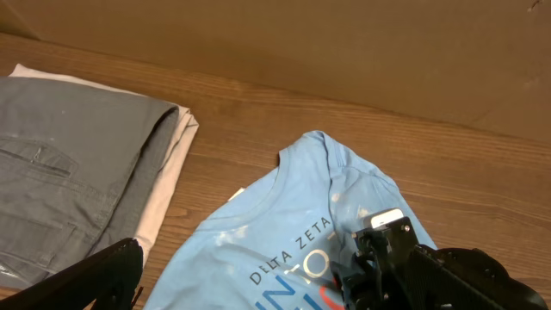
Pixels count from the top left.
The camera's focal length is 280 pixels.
* **the collar near (281, 176) along-axis distance ahead of gripper:** 31.1 cm
* **distance, fingertips to the white cloth near (169, 180):** 34.8 cm
* **lateral correction for the collar near (281, 176):** Right: 0.7 cm
